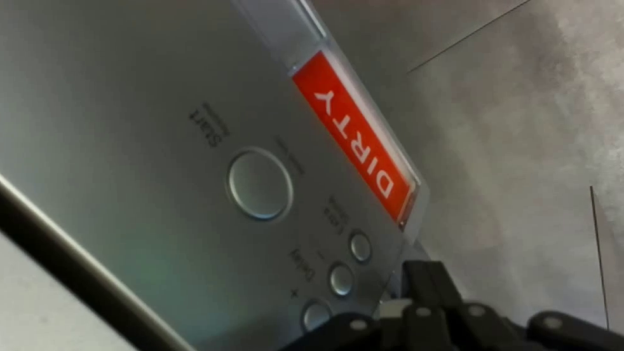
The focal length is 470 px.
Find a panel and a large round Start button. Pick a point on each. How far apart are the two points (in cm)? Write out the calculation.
Panel: pixel (124, 96), depth ≈ 11.4 cm
Large round Start button: pixel (260, 184), depth ≈ 13.6 cm
Offset in the image plane ≈ 3.5 cm
Depth offset = 13.6 - 11.4 = 2.2 cm
Total distance = sqrt(offset in the image plane^2 + depth offset^2) = sqrt(3.5^2 + 2.2^2) = 4.1 cm
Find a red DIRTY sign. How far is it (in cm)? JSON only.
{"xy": [356, 137], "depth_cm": 19.2}
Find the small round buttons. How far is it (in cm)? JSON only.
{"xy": [342, 280], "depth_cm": 15.1}
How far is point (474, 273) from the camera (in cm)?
102.1
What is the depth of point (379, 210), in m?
0.17
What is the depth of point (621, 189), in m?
0.82
